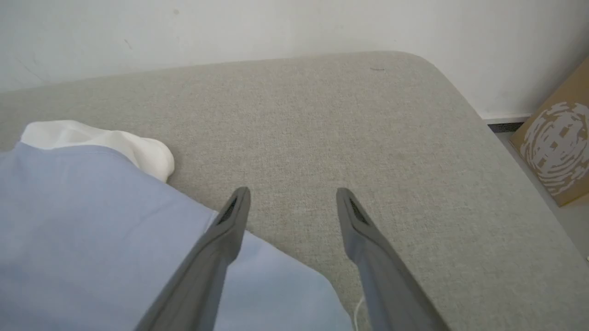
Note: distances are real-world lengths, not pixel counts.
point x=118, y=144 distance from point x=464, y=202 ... 328mm
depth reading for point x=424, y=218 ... 193mm
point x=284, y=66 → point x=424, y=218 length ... 289mm
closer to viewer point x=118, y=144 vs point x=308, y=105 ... point x=118, y=144
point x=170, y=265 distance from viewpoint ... 159mm
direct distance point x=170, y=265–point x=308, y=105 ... 219mm
